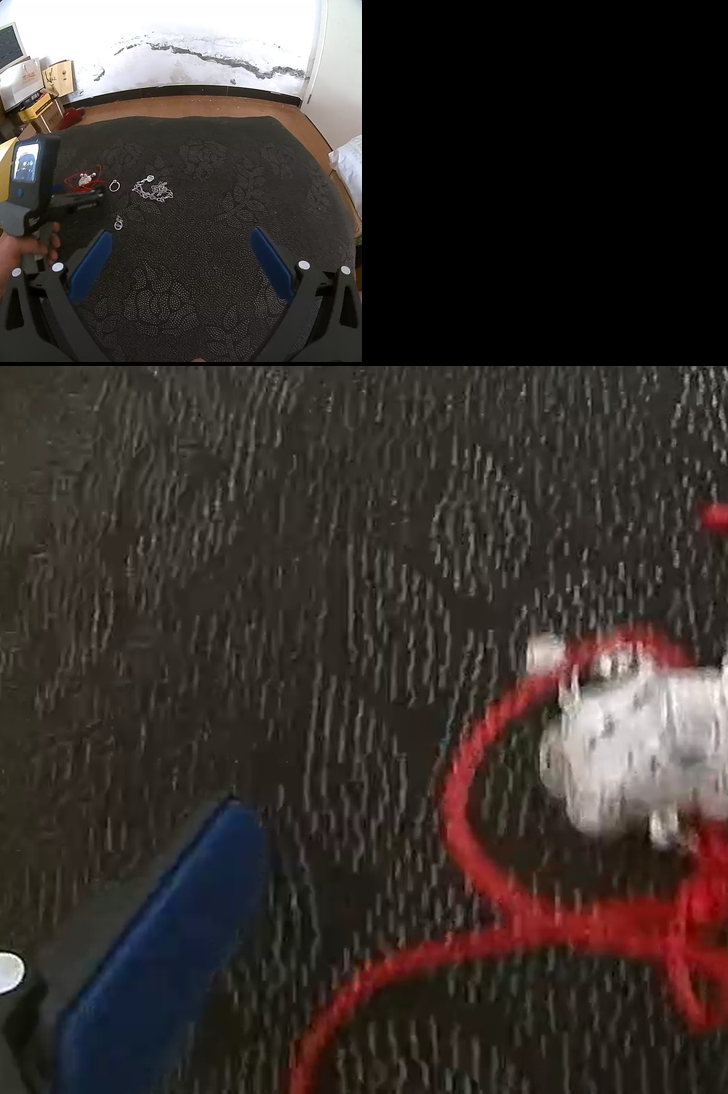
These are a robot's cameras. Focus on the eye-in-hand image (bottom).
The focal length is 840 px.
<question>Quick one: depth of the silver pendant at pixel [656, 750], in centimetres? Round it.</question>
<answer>Approx. 11 cm.</answer>
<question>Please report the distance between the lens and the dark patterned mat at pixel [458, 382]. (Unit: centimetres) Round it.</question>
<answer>Approx. 15 cm.</answer>
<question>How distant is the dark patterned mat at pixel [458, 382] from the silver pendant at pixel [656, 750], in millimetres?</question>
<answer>Approx. 83 mm.</answer>
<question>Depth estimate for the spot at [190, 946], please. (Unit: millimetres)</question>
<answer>Approx. 101 mm.</answer>
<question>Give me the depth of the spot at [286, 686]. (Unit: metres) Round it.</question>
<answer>Approx. 0.14 m.</answer>
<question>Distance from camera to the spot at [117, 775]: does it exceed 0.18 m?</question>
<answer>No.</answer>
